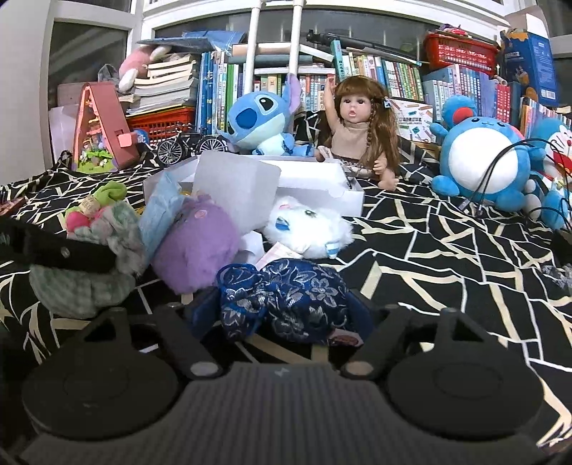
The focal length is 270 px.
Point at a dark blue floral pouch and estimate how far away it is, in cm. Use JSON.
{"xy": [286, 300], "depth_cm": 14.1}
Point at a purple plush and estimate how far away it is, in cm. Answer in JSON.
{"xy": [197, 247], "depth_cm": 17.2}
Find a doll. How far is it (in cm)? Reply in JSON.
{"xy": [358, 136], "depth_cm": 51.0}
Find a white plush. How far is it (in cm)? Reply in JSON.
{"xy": [307, 229], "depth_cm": 22.8}
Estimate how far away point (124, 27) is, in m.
0.650
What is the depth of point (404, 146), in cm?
56.3
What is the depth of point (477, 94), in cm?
50.2
